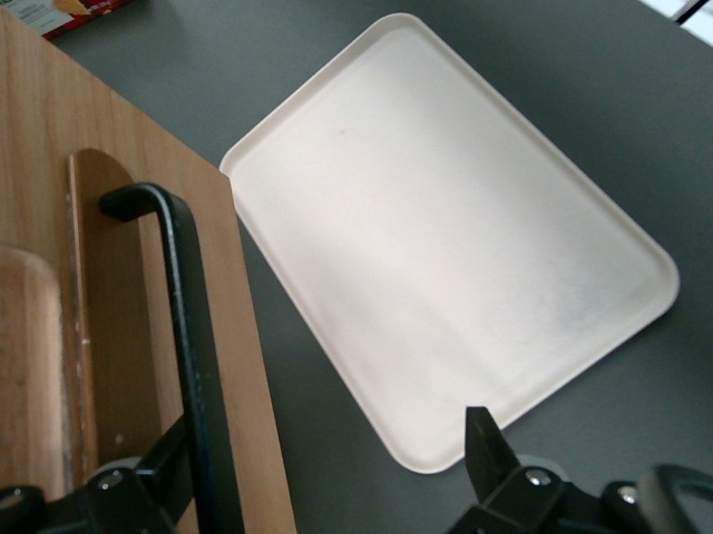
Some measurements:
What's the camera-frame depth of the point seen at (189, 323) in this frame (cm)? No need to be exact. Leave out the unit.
13
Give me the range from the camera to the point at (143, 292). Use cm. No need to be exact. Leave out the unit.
18
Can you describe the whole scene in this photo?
A white rectangular tray with rounded corners lies on a dark grey surface. On the left is a wooden panel with a black bar handle, and black gripper parts show along the bottom edge. A bit of a red and white package is visible in the top left corner.
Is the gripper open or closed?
Open.
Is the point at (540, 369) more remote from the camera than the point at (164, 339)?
yep
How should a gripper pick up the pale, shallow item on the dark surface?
Grip it by the rim and keep it level.
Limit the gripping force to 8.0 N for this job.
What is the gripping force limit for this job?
The gripping force limit is 8.0 N.
